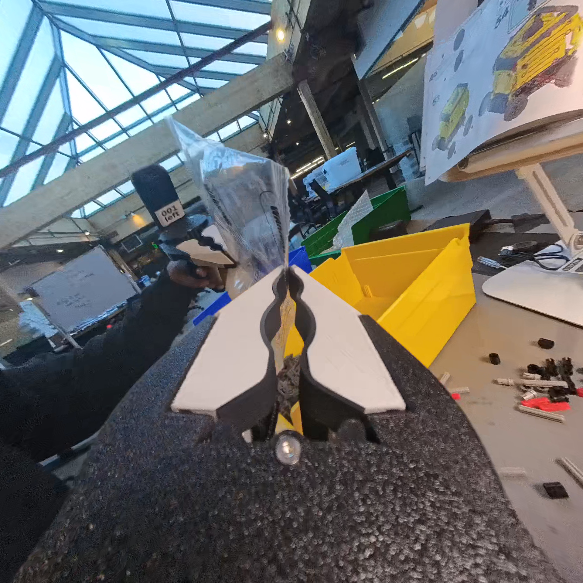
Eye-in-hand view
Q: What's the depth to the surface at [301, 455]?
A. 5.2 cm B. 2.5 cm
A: A
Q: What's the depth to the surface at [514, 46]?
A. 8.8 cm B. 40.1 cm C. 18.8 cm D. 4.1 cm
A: C
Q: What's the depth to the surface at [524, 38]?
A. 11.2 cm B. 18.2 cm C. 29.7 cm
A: B
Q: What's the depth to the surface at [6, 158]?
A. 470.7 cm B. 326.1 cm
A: A
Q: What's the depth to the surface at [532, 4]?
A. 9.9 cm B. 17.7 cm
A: B
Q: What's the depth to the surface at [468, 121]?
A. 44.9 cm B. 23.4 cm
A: B
